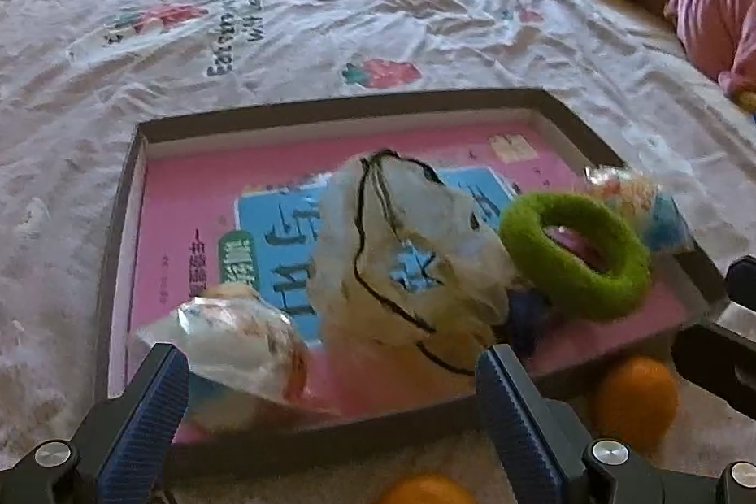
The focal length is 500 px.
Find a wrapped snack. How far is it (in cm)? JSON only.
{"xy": [232, 346], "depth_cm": 15.1}
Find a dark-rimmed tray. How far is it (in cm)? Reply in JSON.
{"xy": [118, 232], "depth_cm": 24.2}
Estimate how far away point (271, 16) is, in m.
0.520
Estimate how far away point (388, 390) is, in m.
0.189
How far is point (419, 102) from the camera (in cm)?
35.1
